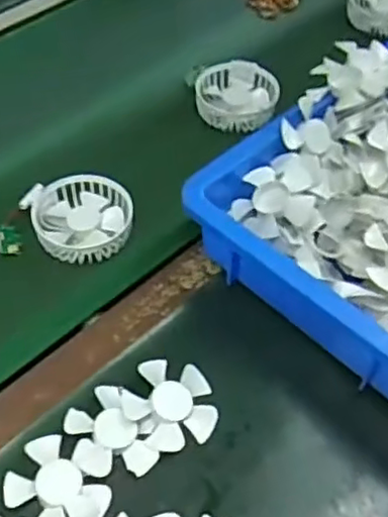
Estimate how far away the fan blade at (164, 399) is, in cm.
49.2
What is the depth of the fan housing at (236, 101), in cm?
72.9
